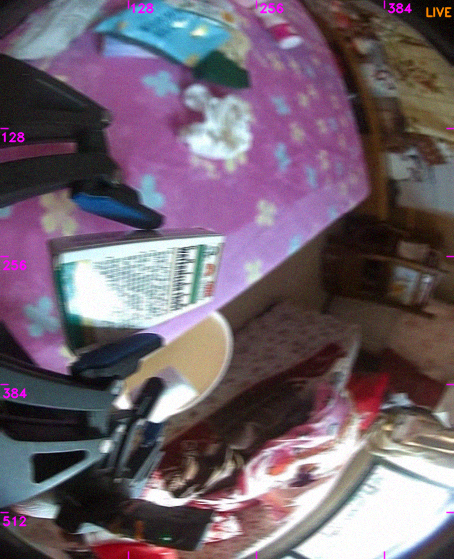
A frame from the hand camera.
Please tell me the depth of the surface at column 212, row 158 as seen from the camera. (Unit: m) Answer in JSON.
{"value_m": 0.207}
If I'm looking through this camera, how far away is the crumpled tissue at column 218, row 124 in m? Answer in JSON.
{"value_m": 0.179}
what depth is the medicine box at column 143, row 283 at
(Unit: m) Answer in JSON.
{"value_m": 0.100}
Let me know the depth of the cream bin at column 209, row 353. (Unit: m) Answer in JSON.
{"value_m": 0.464}
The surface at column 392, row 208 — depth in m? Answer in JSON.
{"value_m": 1.050}
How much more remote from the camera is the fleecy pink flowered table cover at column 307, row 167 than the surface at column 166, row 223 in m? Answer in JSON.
{"value_m": 0.110}
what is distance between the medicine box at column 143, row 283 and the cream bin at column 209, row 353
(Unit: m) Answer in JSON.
{"value_m": 0.399}
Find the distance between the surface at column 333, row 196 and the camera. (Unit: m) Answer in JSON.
{"value_m": 0.390}
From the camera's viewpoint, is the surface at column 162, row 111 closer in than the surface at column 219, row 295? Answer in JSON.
{"value": true}
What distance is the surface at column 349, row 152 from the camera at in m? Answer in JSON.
{"value_m": 0.414}
